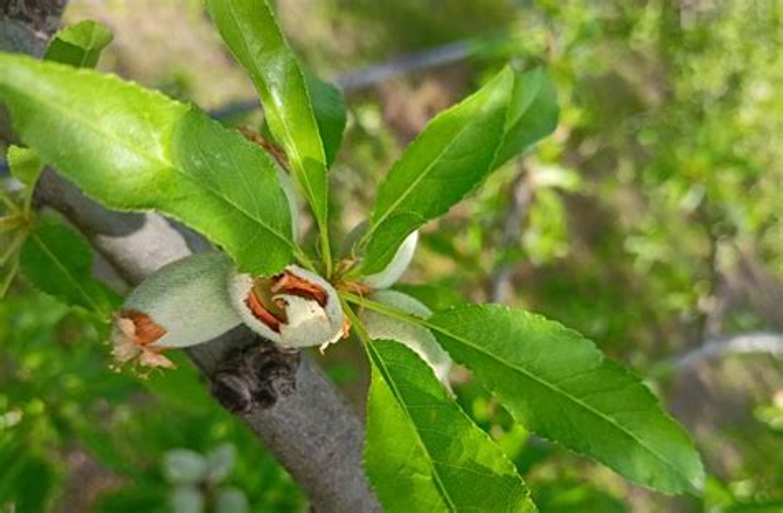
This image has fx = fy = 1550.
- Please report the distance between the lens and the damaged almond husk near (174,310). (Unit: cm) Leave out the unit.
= 26.5
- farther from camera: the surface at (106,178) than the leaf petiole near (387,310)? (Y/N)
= N
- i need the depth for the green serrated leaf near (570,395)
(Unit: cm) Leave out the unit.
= 27.7
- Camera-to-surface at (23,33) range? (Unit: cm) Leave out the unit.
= 29.3
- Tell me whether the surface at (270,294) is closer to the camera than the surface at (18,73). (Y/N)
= N
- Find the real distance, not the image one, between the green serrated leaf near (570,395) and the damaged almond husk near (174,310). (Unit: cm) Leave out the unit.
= 7.2
